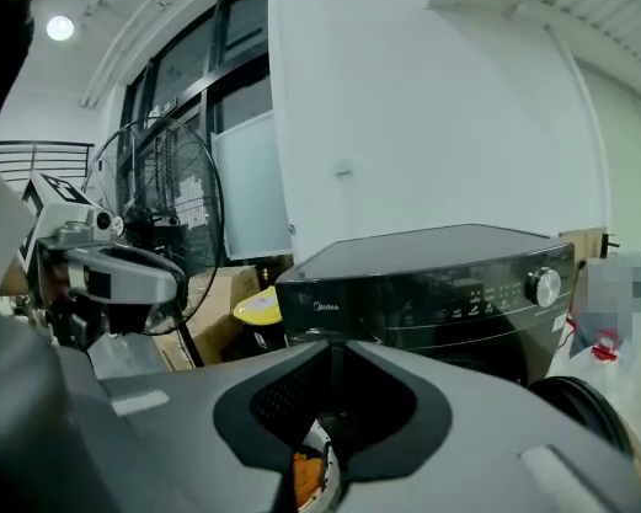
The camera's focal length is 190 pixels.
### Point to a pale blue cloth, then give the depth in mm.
I can't tell, because I don't see any pale blue cloth.

